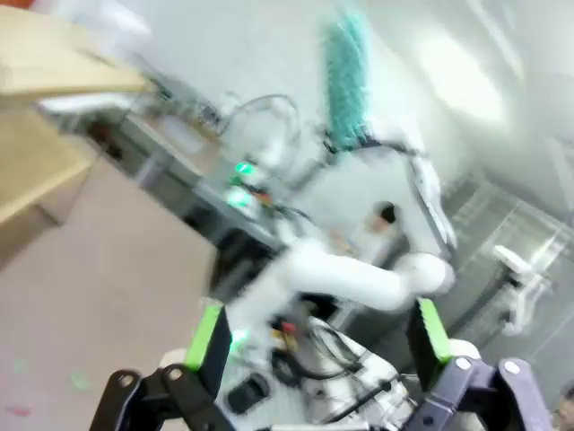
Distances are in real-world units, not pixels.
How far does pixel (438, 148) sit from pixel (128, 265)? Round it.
Around 424 cm, point to point.
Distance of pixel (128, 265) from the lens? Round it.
66 cm, roughly.
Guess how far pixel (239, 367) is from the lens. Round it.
87 cm, roughly.
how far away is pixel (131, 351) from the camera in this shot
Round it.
About 49 cm.
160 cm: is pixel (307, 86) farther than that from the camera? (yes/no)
yes
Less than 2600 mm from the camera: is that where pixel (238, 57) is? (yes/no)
no
